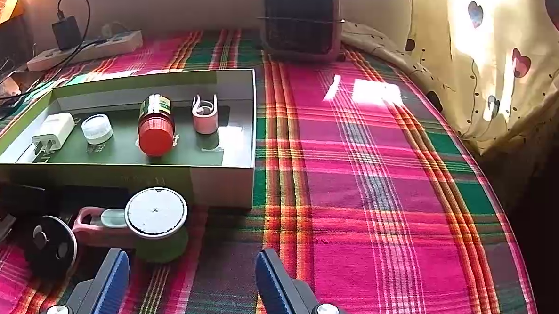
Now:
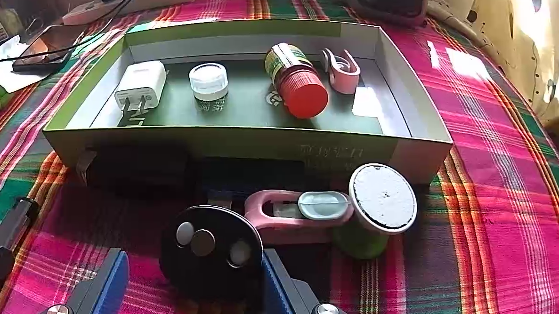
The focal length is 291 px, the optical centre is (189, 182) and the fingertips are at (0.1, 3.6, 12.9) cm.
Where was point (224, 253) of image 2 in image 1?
[55, 249]
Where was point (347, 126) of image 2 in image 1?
[192, 160]
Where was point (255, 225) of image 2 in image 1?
[72, 229]
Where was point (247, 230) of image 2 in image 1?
[66, 233]
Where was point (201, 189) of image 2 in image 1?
[70, 207]
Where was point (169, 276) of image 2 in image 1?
[26, 259]
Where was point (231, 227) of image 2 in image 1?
[60, 231]
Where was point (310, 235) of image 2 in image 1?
[118, 241]
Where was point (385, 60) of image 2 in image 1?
[254, 100]
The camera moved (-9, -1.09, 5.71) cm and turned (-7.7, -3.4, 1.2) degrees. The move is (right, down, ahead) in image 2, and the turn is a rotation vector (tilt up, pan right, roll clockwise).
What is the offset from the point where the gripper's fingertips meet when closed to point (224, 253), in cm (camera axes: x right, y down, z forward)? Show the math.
Match in image 1: (55, 249)
Lens distortion: too large to triangulate
Depth ~ 11.5 cm
Right of the camera = (x - centre x) * depth / focal length = (224 - 189) * 11.5 / 291 = 1.4 cm
Down from the camera = (y - centre y) * depth / focal length = (253 - 182) * 11.5 / 291 = 2.8 cm
From the fingertips = (right, down, depth) - fingertips = (1.4, 2.8, 11.5) - (0.1, 3.6, 12.9) = (1.3, -0.8, -1.4) cm
Between the fingers? maybe
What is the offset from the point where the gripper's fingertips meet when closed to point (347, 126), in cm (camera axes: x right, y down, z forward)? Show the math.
Match in image 1: (192, 160)
Lens distortion: too large to triangulate
Depth ~ 16.8 cm
Right of the camera ~ 10.4 cm
Down from the camera ~ -3.7 cm
From the fingertips = (right, down, depth) - fingertips = (10.4, -3.7, 16.8) - (0.1, 3.6, 12.9) = (10.3, -7.3, 3.9) cm
Between the fingers? no
